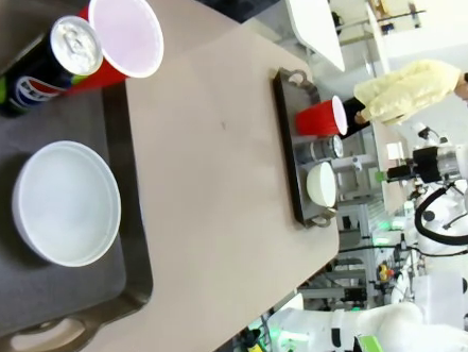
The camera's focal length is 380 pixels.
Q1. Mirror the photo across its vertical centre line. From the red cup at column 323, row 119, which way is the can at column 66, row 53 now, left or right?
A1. Right

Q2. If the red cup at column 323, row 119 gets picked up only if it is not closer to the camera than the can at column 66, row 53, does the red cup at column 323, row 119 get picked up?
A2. Yes

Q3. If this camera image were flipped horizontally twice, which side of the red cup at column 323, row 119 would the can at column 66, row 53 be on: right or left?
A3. Left

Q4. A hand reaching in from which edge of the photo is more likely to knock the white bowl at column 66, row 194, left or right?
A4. Left

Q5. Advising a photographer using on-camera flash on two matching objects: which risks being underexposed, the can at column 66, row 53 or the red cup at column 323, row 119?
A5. The red cup

